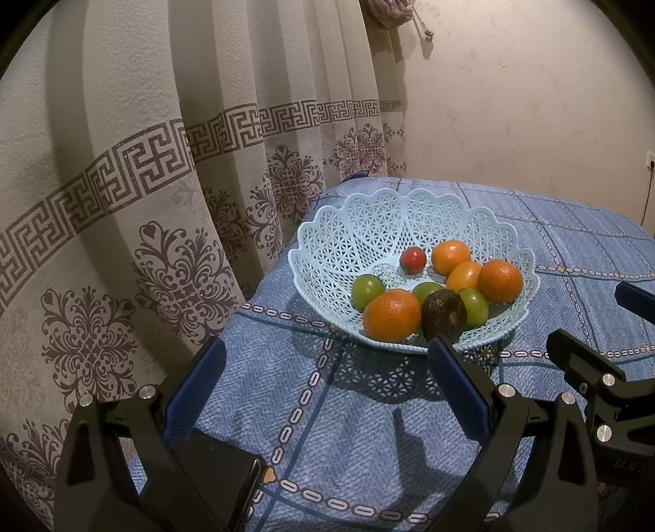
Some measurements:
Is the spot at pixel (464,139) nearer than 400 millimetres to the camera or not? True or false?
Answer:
False.
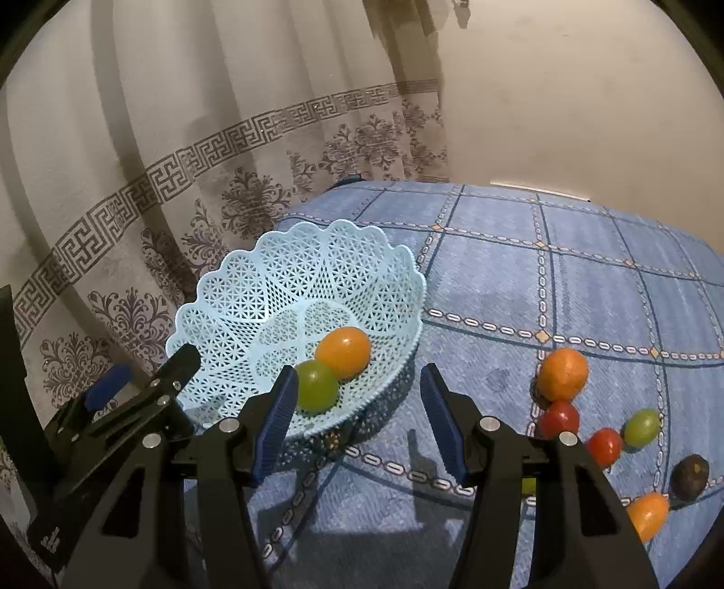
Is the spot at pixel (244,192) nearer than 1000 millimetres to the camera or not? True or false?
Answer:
True.
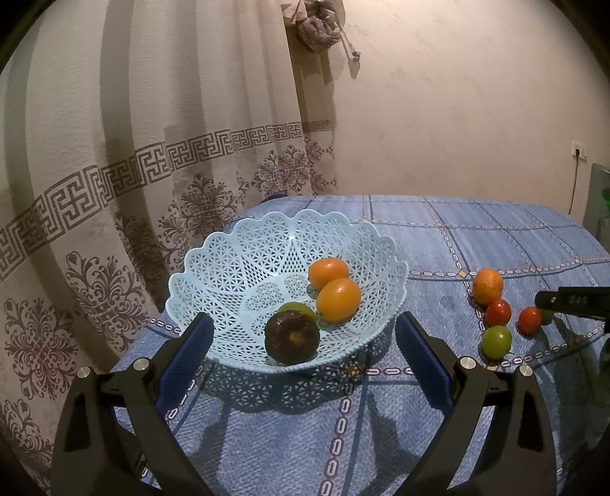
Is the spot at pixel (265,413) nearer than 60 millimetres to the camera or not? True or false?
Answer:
False.
